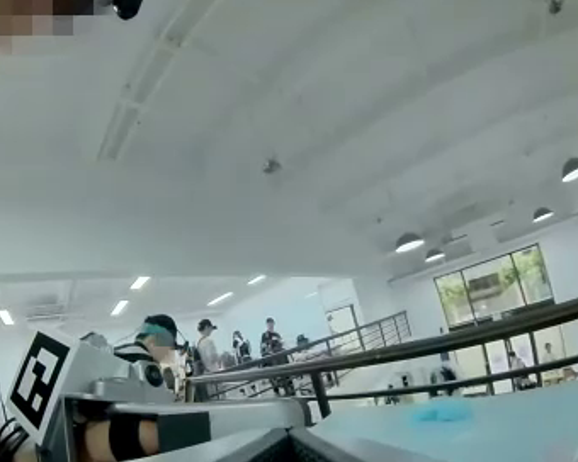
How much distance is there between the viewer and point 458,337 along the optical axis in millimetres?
944

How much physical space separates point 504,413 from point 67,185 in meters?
3.61

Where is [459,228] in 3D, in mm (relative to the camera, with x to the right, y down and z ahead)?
(4445, -265, 6144)

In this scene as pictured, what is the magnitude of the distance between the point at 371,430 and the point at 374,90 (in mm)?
3528

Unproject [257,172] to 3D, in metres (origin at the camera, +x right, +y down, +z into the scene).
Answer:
(-0.473, -0.901, 4.007)

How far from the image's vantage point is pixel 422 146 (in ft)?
13.84

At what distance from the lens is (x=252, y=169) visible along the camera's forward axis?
153.44 inches

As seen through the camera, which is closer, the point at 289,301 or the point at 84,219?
the point at 84,219

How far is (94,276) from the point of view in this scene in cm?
224.7

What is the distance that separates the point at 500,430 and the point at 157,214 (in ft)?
11.00

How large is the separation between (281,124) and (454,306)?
6.91m

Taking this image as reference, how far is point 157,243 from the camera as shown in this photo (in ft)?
9.20

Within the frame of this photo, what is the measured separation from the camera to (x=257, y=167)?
152.87 inches

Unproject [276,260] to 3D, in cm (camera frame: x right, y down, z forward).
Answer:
(-20.8, 47.3, 416.4)

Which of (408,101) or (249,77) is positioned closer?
(249,77)

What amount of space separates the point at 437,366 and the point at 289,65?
834.5 cm

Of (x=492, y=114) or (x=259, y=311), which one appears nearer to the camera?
(x=492, y=114)

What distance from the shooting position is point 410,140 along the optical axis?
4041 mm

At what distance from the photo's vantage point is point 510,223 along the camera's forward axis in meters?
5.74

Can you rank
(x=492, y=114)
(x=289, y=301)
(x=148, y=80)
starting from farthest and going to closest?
(x=289, y=301), (x=492, y=114), (x=148, y=80)

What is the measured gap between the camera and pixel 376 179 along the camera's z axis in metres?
4.83

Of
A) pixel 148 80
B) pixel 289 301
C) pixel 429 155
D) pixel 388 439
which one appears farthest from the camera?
pixel 289 301

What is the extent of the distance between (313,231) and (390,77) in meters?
2.94
